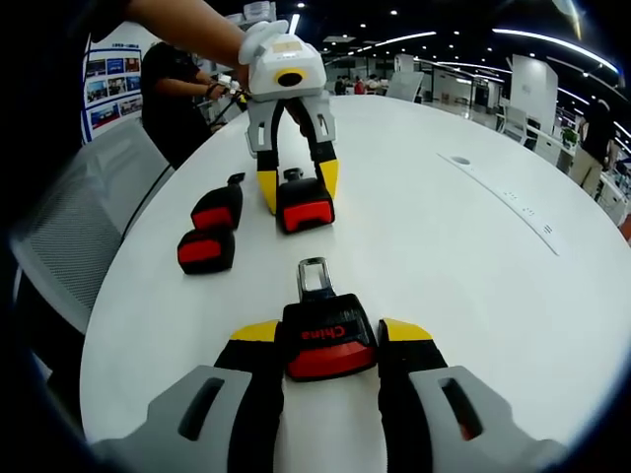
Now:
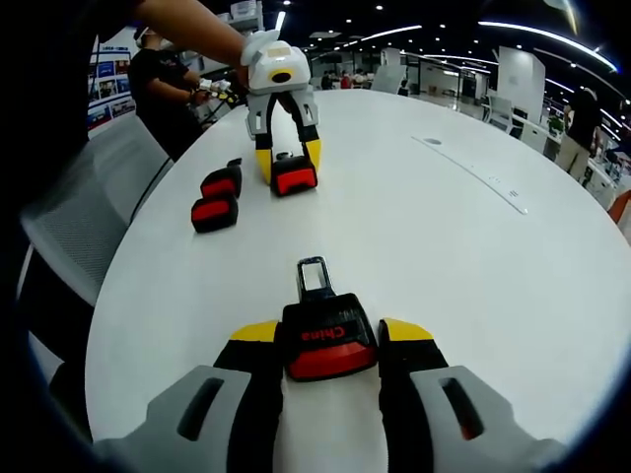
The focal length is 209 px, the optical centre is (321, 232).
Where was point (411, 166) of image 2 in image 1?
[441, 192]
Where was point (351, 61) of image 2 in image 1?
[365, 67]
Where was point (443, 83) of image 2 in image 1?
[455, 91]
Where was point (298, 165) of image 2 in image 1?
[310, 192]
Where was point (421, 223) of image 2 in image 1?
[457, 277]
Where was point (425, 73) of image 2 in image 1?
[438, 80]
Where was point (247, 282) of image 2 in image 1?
hidden
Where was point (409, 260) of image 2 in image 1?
[443, 334]
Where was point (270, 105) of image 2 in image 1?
[276, 115]
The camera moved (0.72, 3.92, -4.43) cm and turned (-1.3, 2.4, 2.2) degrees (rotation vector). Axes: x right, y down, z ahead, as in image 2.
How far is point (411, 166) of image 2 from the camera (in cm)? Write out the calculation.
Same point in image 1: (441, 192)
Lens distortion: too large to triangulate
Depth ≈ 29.1 cm
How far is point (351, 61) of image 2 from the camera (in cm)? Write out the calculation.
Same point in image 1: (365, 67)
Lens distortion: too large to triangulate
Depth ≈ 451.8 cm
